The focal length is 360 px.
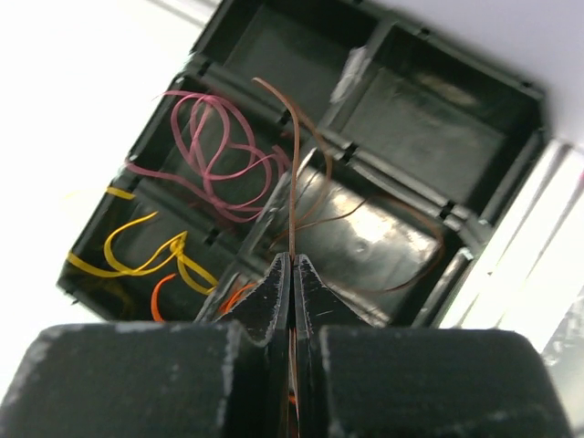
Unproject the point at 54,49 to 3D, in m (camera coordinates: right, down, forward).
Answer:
(-0.297, -0.211, 0.434)

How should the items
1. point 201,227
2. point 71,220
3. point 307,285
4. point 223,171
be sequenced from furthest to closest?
point 71,220
point 223,171
point 201,227
point 307,285

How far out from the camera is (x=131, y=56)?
417 mm

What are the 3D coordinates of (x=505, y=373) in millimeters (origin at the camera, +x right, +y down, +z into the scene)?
(18, 13, 31)

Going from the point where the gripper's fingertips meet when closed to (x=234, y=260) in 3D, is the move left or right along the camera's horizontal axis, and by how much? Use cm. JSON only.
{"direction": "left", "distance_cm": 5.1}

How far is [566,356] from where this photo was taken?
1.067ft

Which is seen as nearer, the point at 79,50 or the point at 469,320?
the point at 469,320

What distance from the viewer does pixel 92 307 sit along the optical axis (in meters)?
0.327

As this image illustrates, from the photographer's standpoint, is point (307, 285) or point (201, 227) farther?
point (201, 227)

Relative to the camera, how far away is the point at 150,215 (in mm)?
393

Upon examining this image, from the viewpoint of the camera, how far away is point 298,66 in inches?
15.09

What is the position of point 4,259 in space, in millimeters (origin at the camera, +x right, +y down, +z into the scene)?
(-354, 46, 427)

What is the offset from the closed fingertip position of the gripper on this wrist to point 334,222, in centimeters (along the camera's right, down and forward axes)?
(4.0, -1.6, 21.4)

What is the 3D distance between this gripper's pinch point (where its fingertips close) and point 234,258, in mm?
159

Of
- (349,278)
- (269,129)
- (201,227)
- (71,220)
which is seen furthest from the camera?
(71,220)

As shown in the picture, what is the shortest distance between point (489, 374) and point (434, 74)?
34.6 centimetres

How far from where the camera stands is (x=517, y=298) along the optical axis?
1.109 feet

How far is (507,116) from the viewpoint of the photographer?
31.8cm

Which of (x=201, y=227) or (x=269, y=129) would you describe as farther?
(x=269, y=129)

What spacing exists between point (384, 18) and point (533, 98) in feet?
0.441

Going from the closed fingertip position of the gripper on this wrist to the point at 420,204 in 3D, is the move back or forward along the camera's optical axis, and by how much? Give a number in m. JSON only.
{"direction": "forward", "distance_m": 0.131}

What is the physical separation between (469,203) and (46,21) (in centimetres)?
53.9

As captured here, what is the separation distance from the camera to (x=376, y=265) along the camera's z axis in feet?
1.168

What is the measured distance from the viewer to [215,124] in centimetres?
38.8

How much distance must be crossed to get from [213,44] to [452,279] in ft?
1.072

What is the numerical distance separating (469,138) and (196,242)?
301mm

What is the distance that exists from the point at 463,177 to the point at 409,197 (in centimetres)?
10.7
